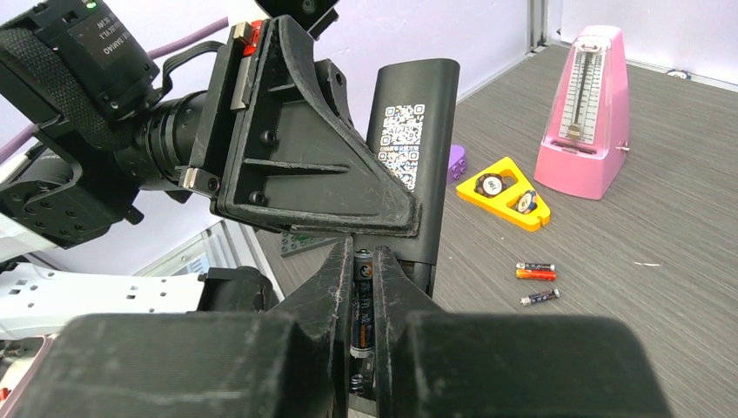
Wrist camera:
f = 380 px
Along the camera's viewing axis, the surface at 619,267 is 42.7 cm out.
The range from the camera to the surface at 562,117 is 47.0 cm.
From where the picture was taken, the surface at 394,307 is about 8.3 cm away.
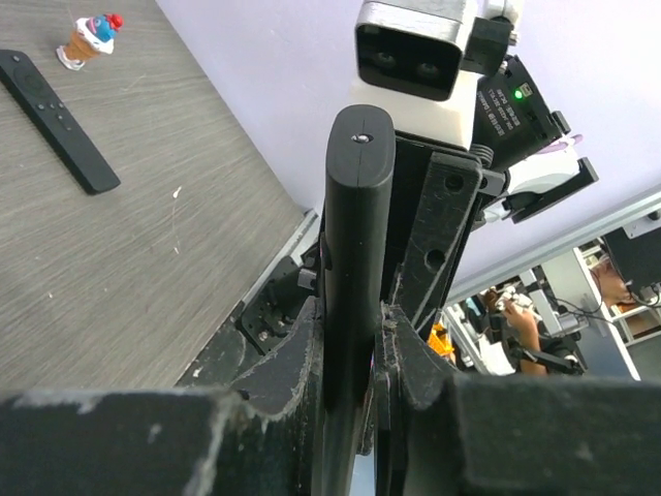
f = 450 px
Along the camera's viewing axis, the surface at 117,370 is 38.9 cm out.
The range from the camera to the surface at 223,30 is 78.5 cm.
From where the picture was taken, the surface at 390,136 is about 9.1 cm away.
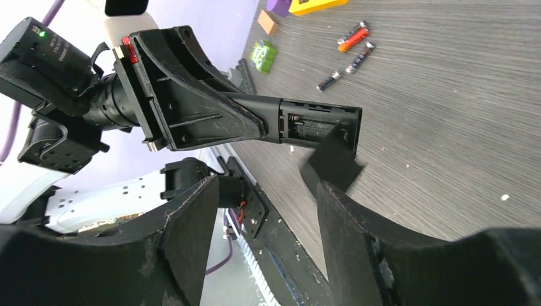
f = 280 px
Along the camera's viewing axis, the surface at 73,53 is 24.2 cm out.
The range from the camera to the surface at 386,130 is 29.7 cm.
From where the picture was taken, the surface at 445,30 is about 25.6 cm away.
